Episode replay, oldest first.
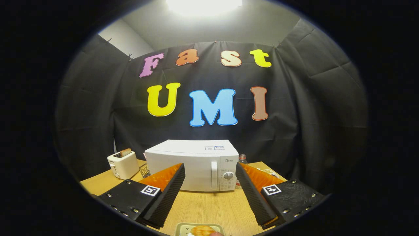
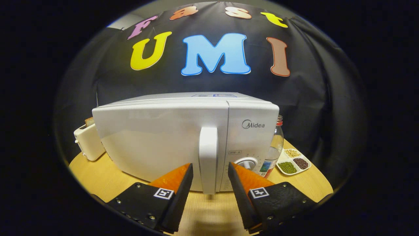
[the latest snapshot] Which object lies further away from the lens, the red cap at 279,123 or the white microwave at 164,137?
red cap

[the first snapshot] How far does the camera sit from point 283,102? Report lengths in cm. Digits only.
73.0

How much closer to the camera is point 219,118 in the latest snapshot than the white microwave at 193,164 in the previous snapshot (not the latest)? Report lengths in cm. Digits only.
24.4

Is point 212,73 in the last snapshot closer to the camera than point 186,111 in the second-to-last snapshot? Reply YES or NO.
YES.

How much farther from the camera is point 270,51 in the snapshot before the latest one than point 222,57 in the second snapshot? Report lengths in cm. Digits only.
34.6

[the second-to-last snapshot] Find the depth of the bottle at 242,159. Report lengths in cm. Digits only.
40.9

